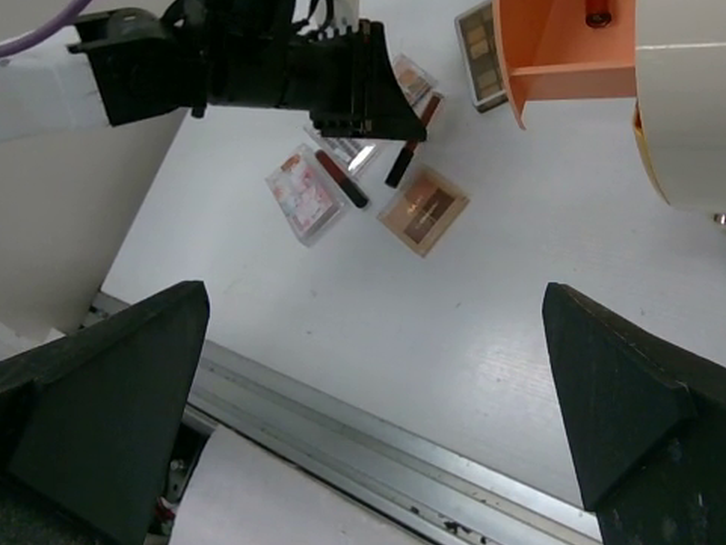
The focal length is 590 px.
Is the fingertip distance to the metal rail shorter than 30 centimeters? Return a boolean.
False
